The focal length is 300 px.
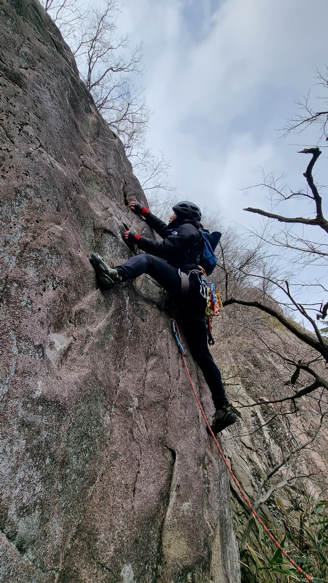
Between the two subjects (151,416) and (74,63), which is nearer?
(151,416)

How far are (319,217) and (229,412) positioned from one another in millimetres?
3917

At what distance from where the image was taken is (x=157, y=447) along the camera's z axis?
2926 mm

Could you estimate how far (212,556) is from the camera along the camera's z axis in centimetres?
291

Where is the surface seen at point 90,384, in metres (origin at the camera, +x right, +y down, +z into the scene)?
(-0.62, 0.78, 2.48)

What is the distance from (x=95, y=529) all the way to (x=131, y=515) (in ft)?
1.19

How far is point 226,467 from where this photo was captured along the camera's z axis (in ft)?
13.8

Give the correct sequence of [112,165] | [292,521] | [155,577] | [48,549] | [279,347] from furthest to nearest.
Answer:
[279,347], [292,521], [112,165], [155,577], [48,549]

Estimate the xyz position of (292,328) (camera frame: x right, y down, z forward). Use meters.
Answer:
(2.20, 0.63, 5.08)

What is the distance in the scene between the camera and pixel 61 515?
1947mm

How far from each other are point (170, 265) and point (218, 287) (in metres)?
8.96

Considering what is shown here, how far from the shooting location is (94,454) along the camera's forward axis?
2.33 meters

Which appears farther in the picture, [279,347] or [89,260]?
[279,347]

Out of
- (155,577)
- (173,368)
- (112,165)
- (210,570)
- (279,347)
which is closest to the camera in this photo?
(155,577)

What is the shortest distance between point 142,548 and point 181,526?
0.52 meters

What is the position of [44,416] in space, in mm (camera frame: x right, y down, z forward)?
(-801, 840, 2004)

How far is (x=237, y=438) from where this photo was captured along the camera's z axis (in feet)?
23.2

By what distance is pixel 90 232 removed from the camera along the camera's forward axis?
10.6 feet

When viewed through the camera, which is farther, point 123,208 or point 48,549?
point 123,208

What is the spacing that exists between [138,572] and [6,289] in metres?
2.31

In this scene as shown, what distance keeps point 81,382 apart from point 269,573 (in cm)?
400

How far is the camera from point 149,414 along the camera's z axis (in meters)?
3.03

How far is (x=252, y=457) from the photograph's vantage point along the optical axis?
6965 mm
